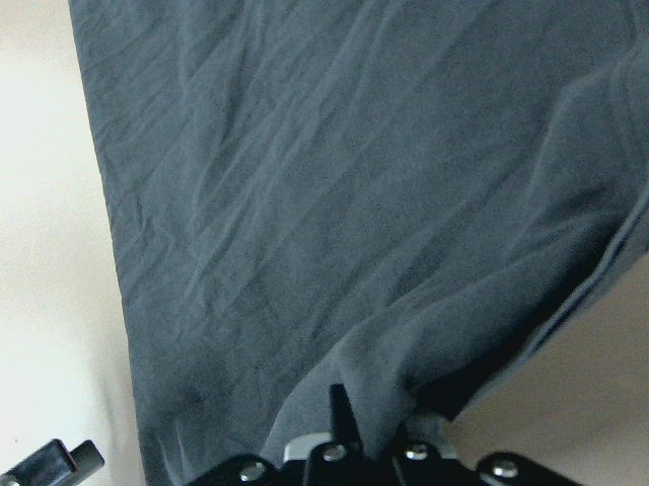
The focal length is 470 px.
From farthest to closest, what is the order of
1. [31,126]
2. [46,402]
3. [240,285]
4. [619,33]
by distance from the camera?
[31,126] > [46,402] > [240,285] > [619,33]

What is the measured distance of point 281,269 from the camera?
0.28 metres

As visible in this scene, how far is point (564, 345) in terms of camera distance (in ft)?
0.63

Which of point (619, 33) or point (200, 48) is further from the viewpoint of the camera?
point (200, 48)

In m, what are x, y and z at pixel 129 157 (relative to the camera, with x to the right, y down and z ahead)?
(-0.150, -0.064, 0.358)

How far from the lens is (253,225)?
0.29m

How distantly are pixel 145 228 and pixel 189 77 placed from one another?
0.372 ft

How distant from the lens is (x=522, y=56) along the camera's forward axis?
201 mm

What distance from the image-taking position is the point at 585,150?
18.2 cm

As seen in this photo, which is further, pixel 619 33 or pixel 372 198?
pixel 372 198

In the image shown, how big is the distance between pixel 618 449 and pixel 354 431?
0.12 meters

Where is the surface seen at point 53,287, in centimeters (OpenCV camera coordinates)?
(-23.5, 4.0, 40.5)

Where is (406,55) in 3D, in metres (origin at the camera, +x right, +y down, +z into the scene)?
(0.039, -0.091, 0.228)

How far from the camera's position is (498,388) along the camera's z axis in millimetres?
206

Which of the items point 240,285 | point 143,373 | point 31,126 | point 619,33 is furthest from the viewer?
point 31,126

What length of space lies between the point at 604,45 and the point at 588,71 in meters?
0.01

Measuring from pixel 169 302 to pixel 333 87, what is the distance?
188 millimetres

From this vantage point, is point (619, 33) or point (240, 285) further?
point (240, 285)

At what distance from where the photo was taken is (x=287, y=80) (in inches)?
10.64

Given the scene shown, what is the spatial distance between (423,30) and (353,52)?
3.9 cm

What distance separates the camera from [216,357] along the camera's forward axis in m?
0.31

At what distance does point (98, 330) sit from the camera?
36.9cm

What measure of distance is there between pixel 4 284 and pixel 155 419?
0.24 meters
